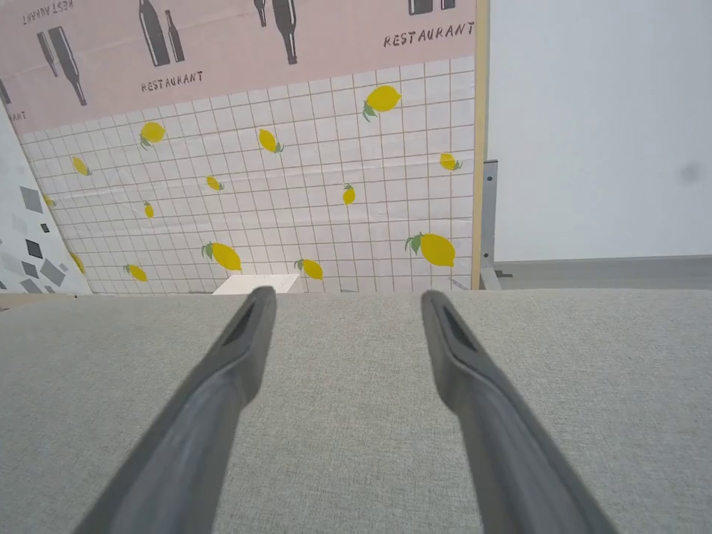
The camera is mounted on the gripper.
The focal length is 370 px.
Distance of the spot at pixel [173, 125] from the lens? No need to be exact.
89 cm

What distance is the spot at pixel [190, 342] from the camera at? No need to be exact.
38 cm

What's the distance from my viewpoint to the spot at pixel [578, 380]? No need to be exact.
28 cm

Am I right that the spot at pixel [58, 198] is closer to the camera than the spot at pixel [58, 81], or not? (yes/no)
no

